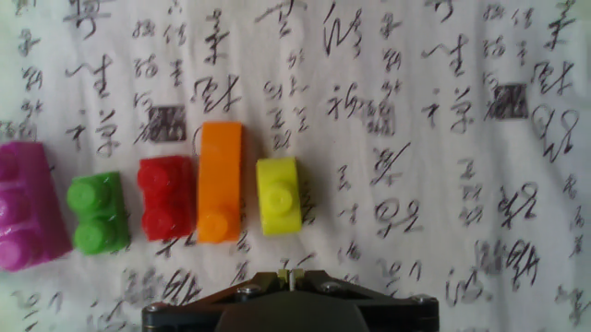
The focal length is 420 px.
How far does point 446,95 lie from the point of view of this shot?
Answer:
approx. 36.5 centimetres
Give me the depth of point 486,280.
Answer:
approx. 36.7 centimetres
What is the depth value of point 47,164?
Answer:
approx. 34.4 centimetres
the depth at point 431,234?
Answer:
approx. 36.6 centimetres
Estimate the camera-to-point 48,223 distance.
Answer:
approx. 32.2 centimetres
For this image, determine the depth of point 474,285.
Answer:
approx. 36.6 centimetres
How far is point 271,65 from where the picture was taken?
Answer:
approx. 35.6 centimetres
